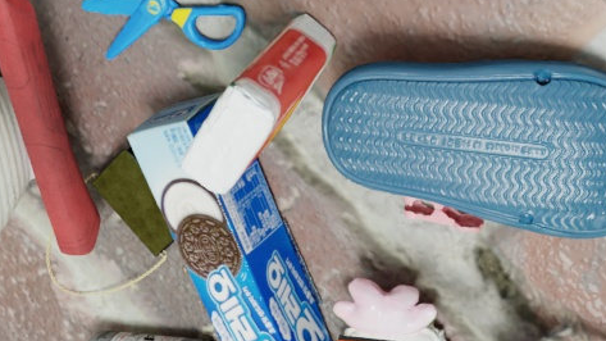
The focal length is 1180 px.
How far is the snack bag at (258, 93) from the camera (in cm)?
73.1
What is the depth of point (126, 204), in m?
0.888
